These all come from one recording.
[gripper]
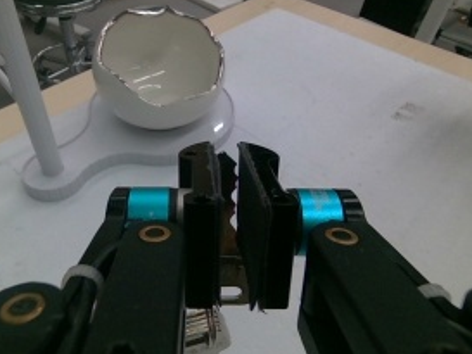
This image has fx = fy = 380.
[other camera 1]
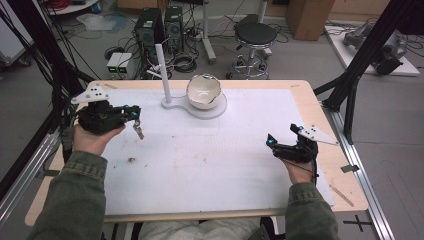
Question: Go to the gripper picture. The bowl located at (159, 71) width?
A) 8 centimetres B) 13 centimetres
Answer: B) 13 centimetres

